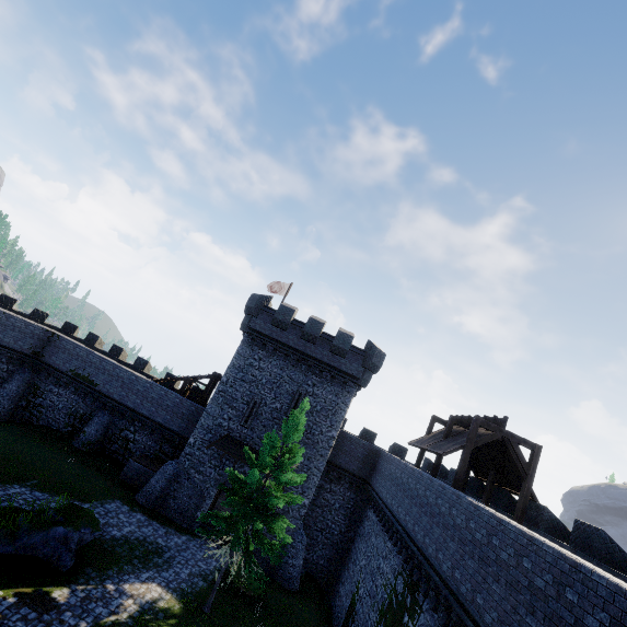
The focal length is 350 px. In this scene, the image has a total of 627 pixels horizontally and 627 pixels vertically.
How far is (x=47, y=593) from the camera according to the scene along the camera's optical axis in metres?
13.6

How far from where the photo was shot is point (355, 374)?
88.6 feet

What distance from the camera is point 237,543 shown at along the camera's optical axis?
1611 centimetres

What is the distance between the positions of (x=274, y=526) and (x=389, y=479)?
29.2ft

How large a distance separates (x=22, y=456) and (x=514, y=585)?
2716 cm

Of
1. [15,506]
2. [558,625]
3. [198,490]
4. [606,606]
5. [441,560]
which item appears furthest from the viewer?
[198,490]

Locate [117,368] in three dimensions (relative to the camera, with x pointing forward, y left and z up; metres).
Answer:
(30.66, 17.22, -4.91)

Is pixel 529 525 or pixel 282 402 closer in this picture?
pixel 529 525

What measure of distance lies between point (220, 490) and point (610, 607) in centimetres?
2474

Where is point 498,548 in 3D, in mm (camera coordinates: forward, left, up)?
(9834, -5014, -6413)

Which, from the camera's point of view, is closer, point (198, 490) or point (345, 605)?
point (345, 605)

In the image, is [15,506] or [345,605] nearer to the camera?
[15,506]

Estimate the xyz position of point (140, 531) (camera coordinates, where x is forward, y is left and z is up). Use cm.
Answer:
(2100, 1023, -1294)

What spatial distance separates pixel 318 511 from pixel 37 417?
2505 centimetres

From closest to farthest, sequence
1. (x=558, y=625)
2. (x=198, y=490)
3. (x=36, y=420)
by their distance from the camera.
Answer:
(x=558, y=625)
(x=198, y=490)
(x=36, y=420)

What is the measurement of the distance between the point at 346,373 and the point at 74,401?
2370 cm

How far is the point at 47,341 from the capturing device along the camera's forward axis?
103ft

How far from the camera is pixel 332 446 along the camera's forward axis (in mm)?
26340

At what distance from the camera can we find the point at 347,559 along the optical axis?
25936 mm

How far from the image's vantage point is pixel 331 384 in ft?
89.6

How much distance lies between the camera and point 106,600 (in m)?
14.7

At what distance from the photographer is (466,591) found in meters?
10.4

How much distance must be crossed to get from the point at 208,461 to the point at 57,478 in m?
9.13
